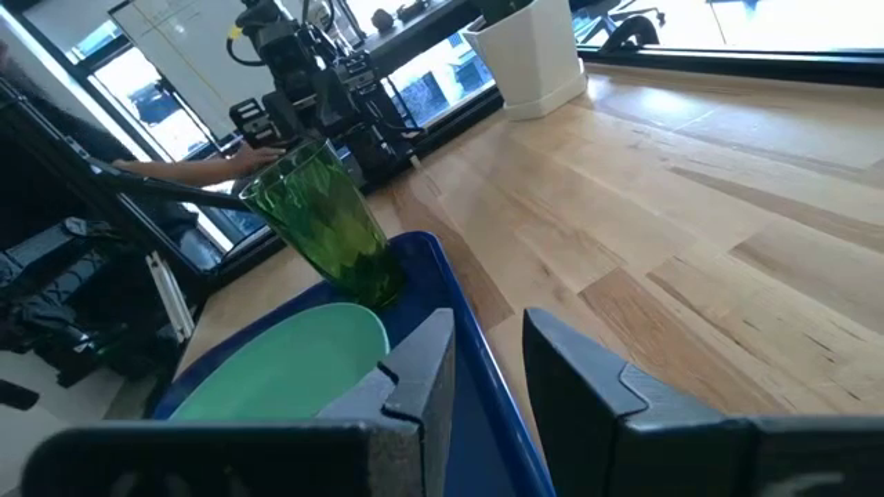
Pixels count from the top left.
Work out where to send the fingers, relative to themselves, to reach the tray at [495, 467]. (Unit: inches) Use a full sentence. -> The fingertips will meet the tray after a gripper-frame move of 0.6 in right, 6.0 in down and 4.0 in forward.
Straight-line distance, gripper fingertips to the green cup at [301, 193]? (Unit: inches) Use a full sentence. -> The Euclidean distance from the gripper fingertips to the green cup is 12.4 in.
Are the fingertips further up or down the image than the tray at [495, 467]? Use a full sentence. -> The fingertips are further up in the image.
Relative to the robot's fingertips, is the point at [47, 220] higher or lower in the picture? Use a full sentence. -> In the picture, the point at [47, 220] appears higher than the robot's fingertips.
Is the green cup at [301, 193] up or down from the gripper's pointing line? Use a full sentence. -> For pointing at the green cup at [301, 193], the required vertical shift in the gripper's own frame is down.
